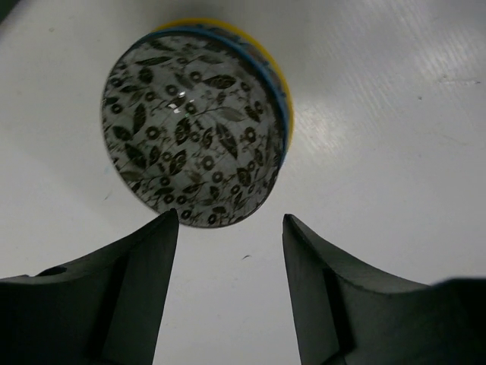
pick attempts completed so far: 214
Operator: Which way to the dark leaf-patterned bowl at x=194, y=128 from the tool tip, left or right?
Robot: left
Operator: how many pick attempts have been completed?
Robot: 214 pick attempts have been completed so far.
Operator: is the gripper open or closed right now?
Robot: it's open
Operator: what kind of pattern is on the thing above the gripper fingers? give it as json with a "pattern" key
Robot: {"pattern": "dark leaves and small round flowers on a grey background"}
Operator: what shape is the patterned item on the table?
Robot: it's roughly round.
